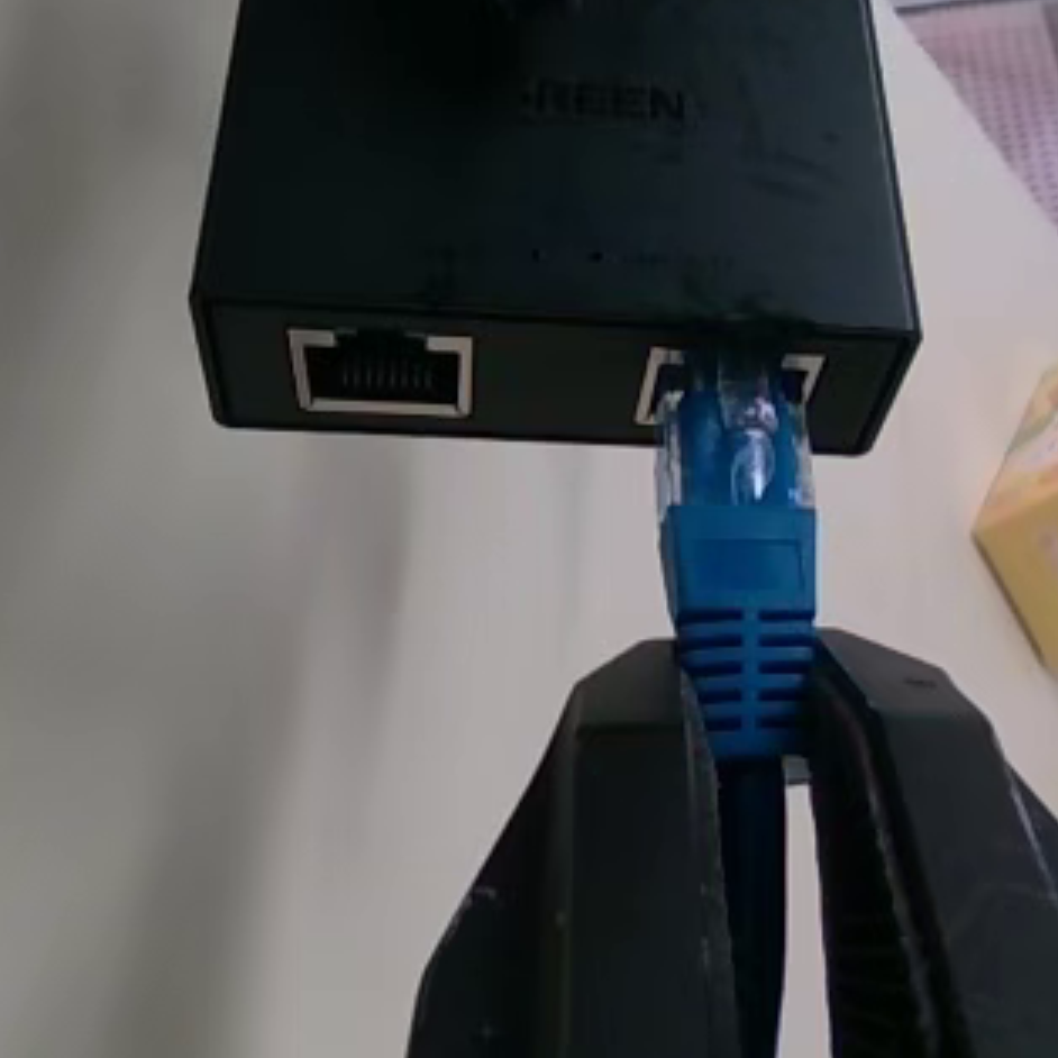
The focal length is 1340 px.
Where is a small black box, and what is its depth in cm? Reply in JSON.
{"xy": [473, 207], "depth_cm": 12.1}
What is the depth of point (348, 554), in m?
0.224
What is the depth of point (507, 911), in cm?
7.0
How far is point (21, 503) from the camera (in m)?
0.178
